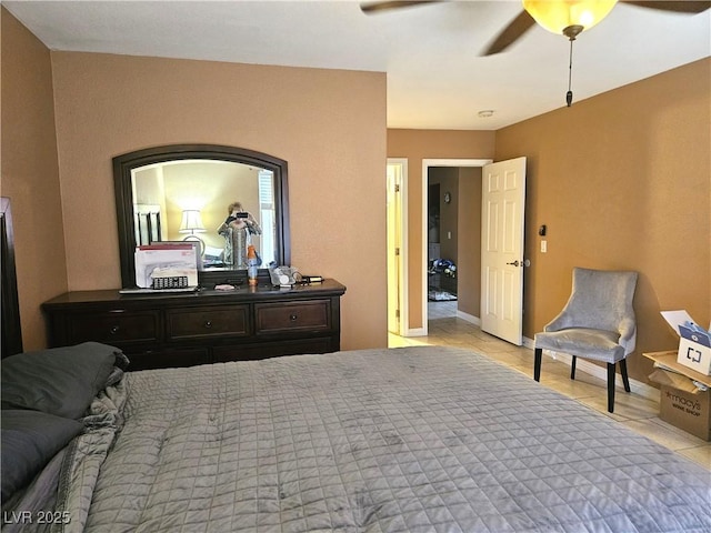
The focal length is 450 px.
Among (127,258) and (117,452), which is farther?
(127,258)

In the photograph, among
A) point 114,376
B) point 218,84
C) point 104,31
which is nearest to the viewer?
point 114,376

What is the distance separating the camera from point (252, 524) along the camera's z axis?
974 mm

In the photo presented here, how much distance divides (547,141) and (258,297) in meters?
3.39

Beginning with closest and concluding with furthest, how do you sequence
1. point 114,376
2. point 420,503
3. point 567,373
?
point 420,503, point 114,376, point 567,373

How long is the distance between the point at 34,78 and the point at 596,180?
4.14 meters

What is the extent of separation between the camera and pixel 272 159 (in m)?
3.12

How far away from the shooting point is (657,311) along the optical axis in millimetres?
3373

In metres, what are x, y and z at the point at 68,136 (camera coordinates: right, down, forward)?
(-1.79, -0.81, 2.81)

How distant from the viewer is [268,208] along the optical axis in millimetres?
3180

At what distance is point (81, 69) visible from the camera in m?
2.80

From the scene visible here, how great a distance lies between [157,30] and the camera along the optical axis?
8.16 ft

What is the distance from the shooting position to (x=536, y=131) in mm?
4656

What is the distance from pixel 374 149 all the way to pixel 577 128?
2083 millimetres

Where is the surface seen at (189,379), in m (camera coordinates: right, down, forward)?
(-0.69, 0.47, 1.86)

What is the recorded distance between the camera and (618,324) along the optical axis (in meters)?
3.52

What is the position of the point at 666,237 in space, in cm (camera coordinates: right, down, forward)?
(226, -21, 328)

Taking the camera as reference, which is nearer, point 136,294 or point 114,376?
point 114,376

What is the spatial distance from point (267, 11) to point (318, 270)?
65.5 inches

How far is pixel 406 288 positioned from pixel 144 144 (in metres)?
3.29

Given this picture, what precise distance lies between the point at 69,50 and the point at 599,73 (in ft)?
11.7

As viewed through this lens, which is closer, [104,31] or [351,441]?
[351,441]

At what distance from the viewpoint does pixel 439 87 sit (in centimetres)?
359
